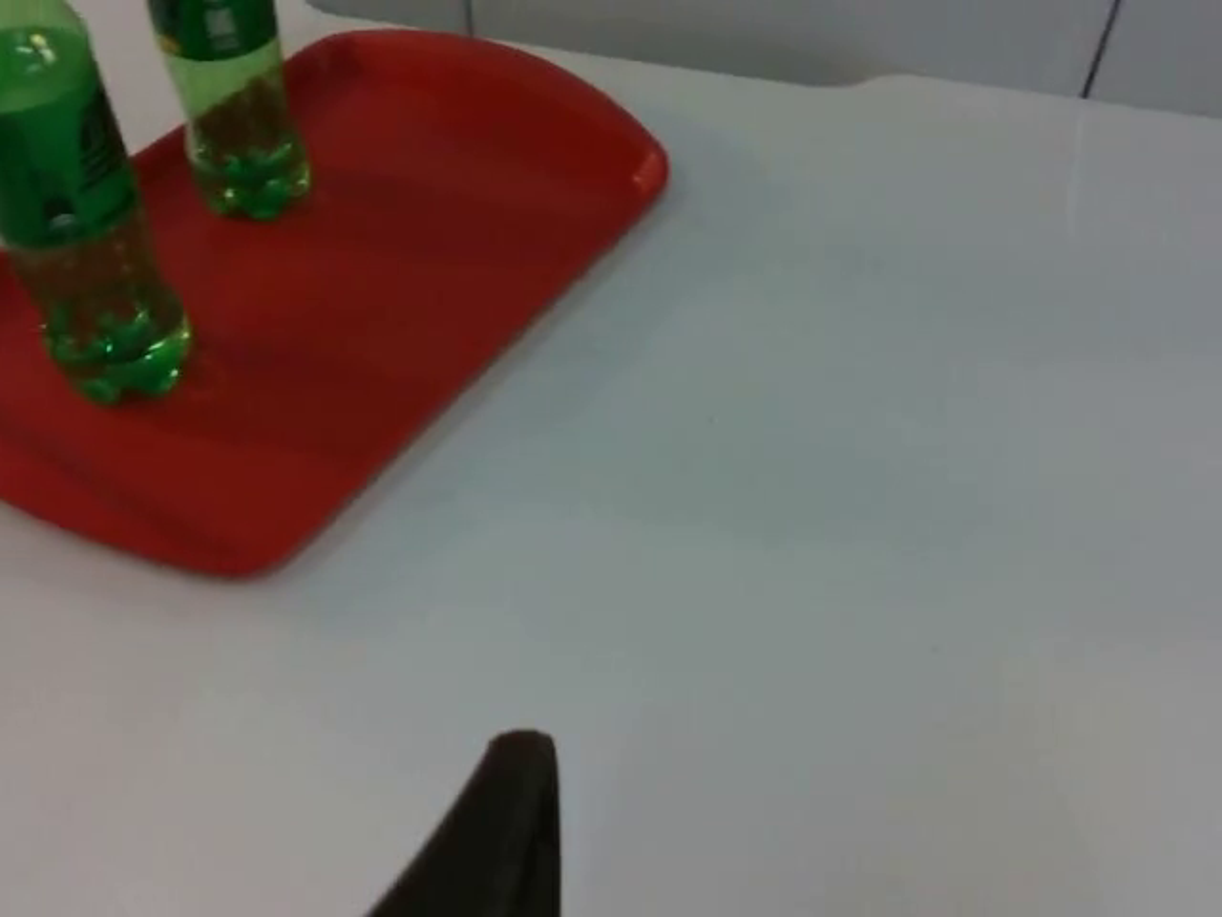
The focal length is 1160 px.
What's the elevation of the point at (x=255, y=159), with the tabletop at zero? 1.5 inches
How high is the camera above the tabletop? 15.3 inches
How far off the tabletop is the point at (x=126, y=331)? 1.5 inches
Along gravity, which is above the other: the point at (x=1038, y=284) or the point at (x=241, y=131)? the point at (x=241, y=131)
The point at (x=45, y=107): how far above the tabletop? 6.1 inches
